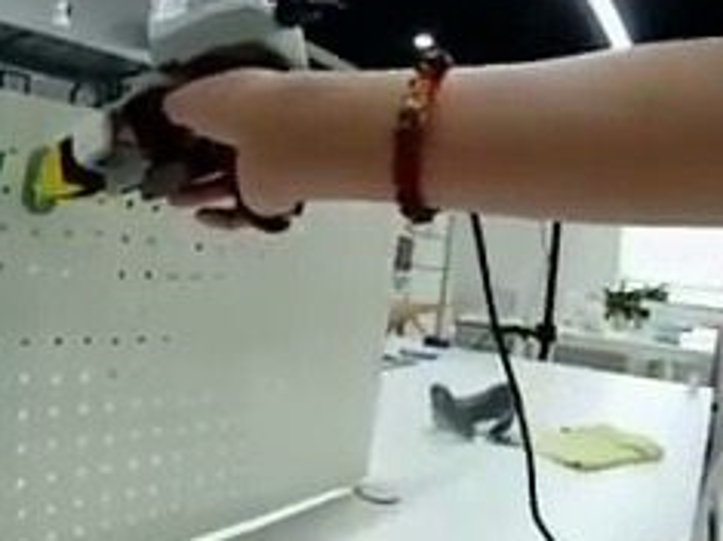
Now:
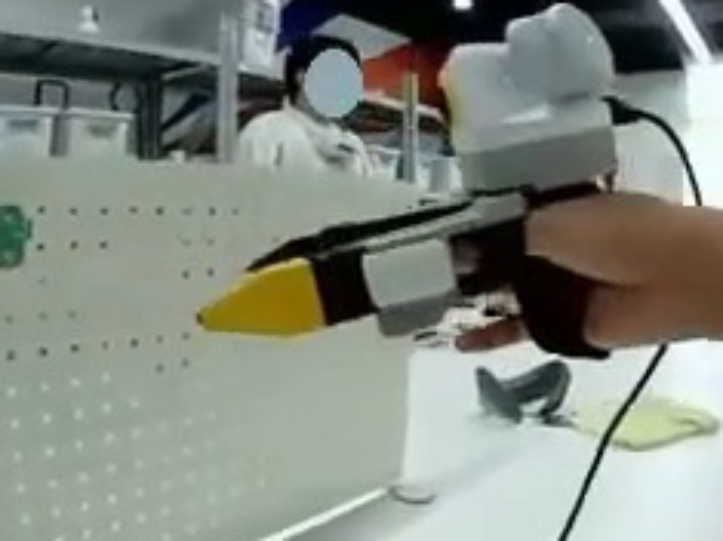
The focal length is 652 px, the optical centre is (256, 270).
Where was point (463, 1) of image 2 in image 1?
[423, 39]
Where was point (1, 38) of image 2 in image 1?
out of view
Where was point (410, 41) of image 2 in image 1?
hidden
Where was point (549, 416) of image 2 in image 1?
[499, 435]
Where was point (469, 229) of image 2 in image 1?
moved
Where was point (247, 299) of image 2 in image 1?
moved
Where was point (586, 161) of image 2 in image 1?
moved
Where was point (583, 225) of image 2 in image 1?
moved
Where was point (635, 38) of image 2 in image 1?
hidden
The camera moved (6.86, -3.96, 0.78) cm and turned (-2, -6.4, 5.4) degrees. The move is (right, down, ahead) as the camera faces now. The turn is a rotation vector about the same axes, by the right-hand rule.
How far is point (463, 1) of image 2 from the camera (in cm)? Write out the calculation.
Same point in image 1: (423, 39)
Lens distortion: too large to triangulate
Depth by eye ≈ 463.1 cm
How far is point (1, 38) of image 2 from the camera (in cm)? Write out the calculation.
Same point in image 1: out of view, so can't triangulate
Depth by eye ≈ 229.9 cm
